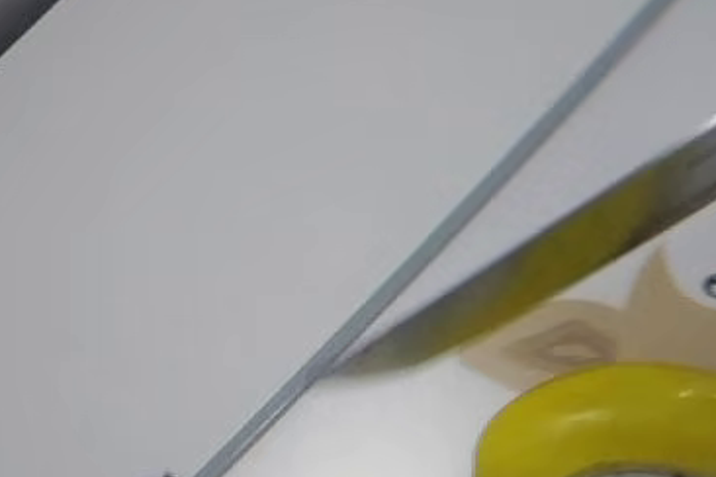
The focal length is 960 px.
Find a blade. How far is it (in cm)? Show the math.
Location: (679, 173)
Edges: (664, 155), (700, 209)
Apparent size = √((700 - 664)² + (209 - 155)²) = 65 px
True size ≈ 2.4 cm
Distance = focal length × true size / apparent size = 960 × 2.4 / 65 = 35.4 cm
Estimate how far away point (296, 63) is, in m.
0.413
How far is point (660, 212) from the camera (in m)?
0.350
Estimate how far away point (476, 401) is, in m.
0.349
